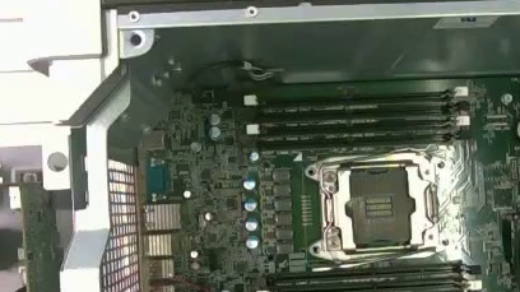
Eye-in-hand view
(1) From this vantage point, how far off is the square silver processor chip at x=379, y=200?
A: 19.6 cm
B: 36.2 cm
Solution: B
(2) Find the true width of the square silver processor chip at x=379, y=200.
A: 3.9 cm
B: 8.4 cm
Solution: B
